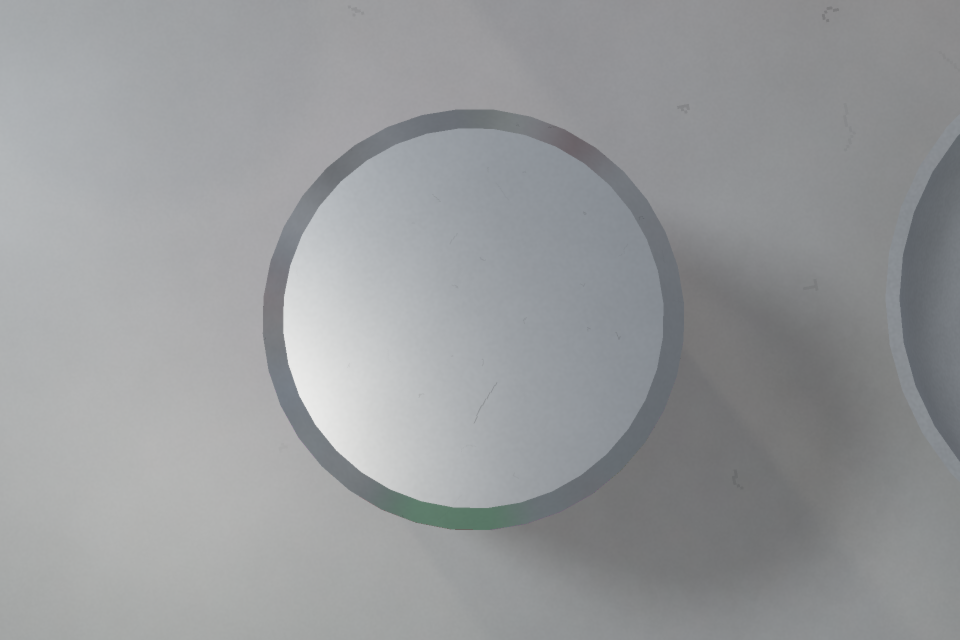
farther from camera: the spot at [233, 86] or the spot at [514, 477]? the spot at [233, 86]
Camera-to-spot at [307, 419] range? 13.1 in
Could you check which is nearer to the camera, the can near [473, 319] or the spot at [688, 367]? the can near [473, 319]
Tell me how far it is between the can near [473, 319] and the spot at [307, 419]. 1.3 in
